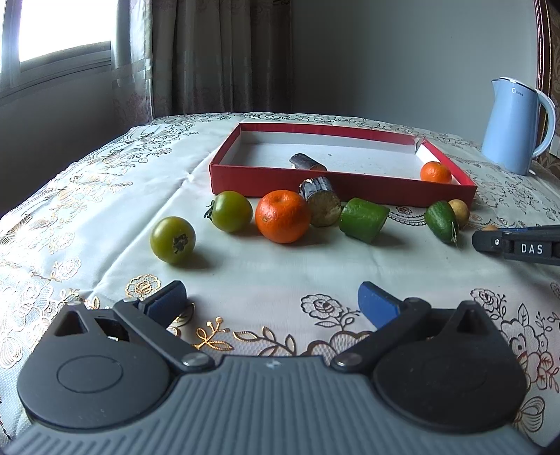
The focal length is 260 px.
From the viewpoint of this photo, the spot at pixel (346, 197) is 26.1 cm away.
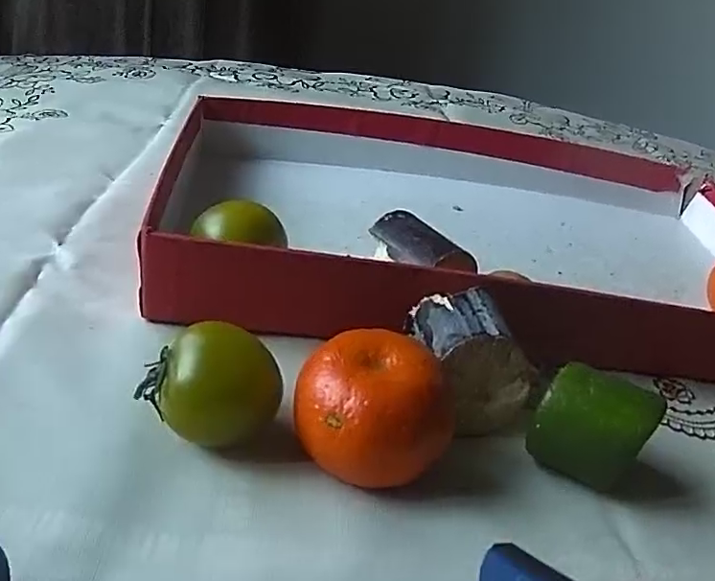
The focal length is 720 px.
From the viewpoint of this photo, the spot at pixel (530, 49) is 122.4 cm away.
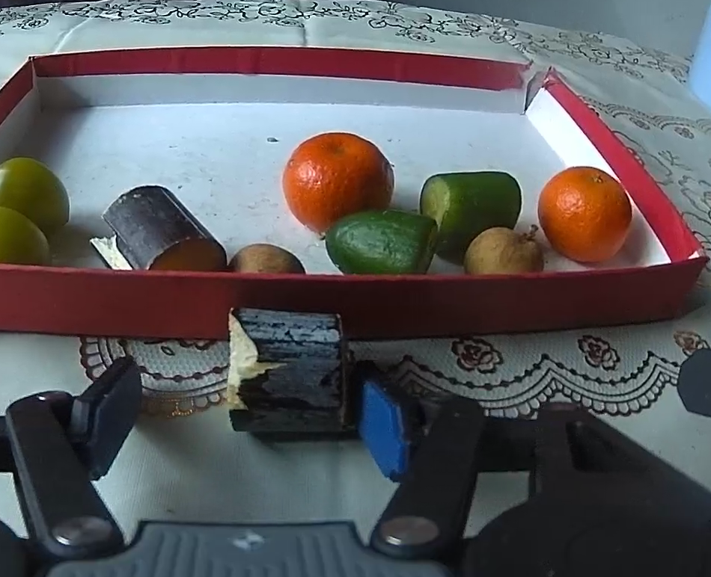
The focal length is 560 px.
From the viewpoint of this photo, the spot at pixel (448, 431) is 9.3 cm away.
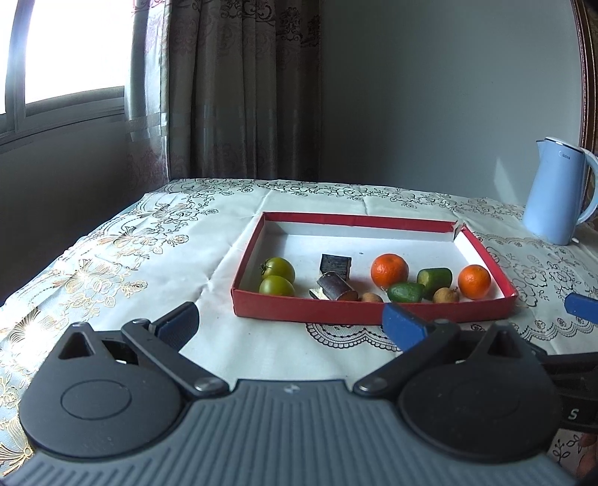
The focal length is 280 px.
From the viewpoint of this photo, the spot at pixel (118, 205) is 75.5 cm away.
